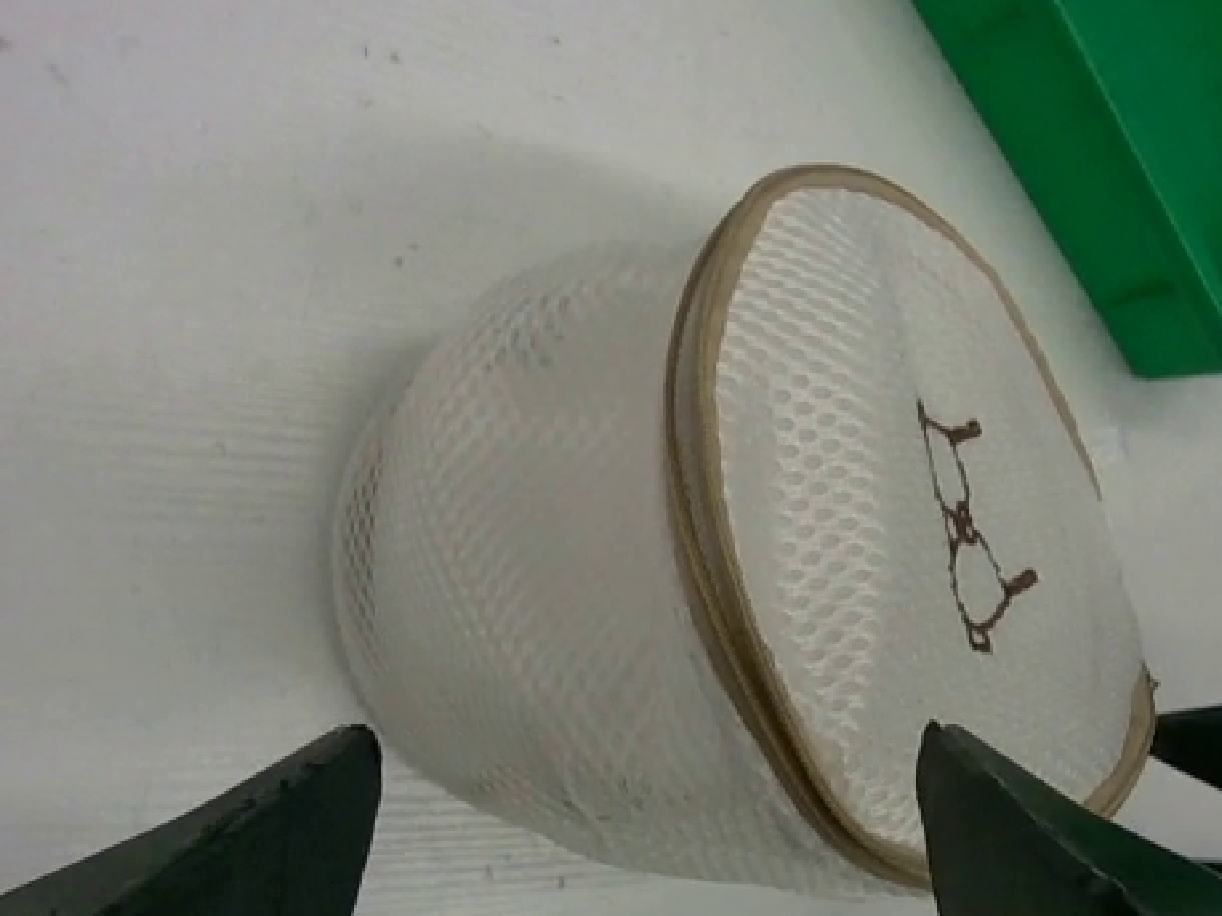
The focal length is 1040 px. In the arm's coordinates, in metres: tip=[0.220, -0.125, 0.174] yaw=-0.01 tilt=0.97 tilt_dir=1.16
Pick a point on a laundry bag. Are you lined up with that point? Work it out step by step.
Laundry bag: pixel (736, 509)
Where the gripper would land if lowered vertically: (469, 692)
Gap right in the picture ≈ 0.025 m
Gap up in the picture ≈ 0.036 m
Picture right, in the arm's axes = (cos(yaw), sin(yaw)) = (cos(-0.01), sin(-0.01)) = (1.000, -0.010)
Picture up, in the arm's axes = (-sin(yaw), cos(yaw)) = (0.010, 1.000)
Move = gap right × picture right + gap up × picture up = 0.025 × (1.000, -0.010) + 0.036 × (0.010, 1.000) = (0.025, 0.036) m
Target = tip + move = (0.220, -0.125) + (0.025, 0.036) = (0.245, -0.089) m
Length of the move = √(0.025² + 0.036²) = 0.044 m
Lined up (within 0.02 m)? 0.044 ≥ 0.02, so no
